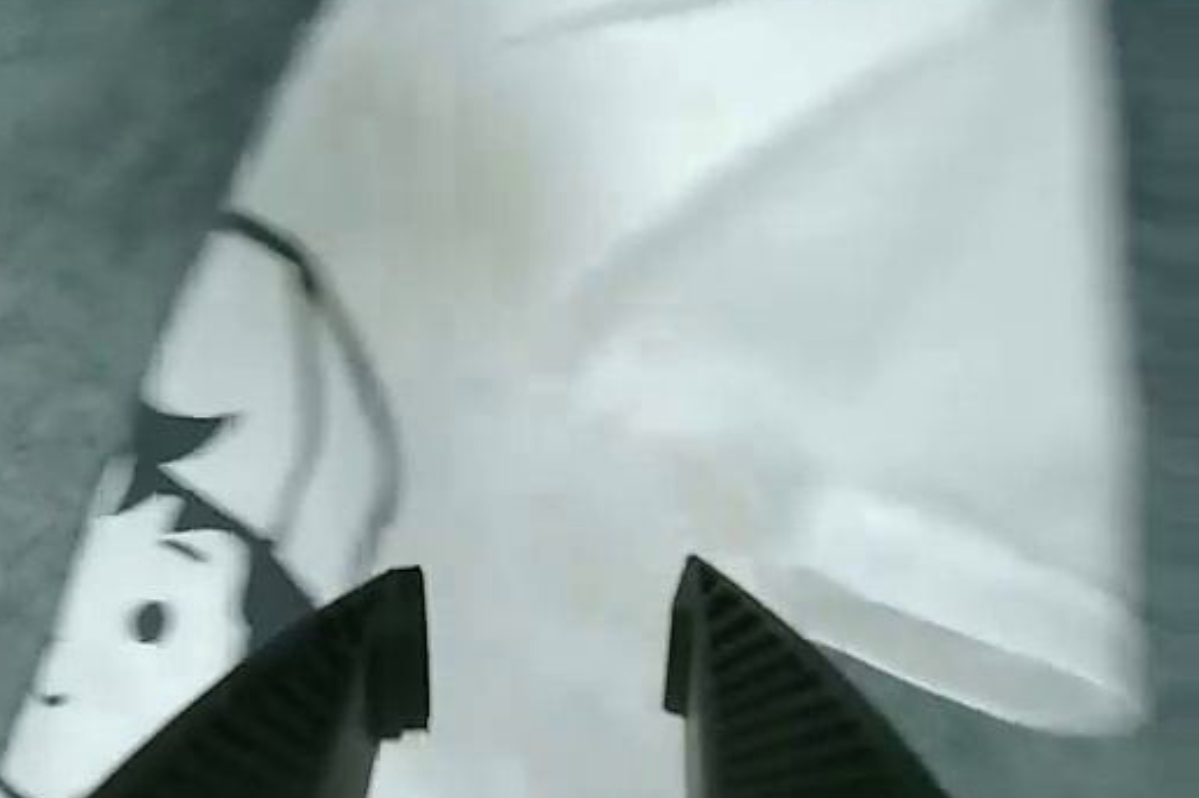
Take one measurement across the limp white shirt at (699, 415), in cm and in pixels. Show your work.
Actual size ≈ 19.7 cm
Opposite edges: (145, 415), (1137, 415)
Size in pixels = 1137 - 145 = 992 px
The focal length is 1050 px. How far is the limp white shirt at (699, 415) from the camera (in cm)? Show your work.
Depth = focal length · actual size / size in pixels = 1050 · 19.7 / 992 = 20.9 cm
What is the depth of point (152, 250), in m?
0.22
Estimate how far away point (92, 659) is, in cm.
23.5
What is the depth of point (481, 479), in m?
0.22
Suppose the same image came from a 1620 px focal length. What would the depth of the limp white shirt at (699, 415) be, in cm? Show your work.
Depth = focal length · actual size / size in pixels = 1620 · 19.7 / 992 = 32.2 cm
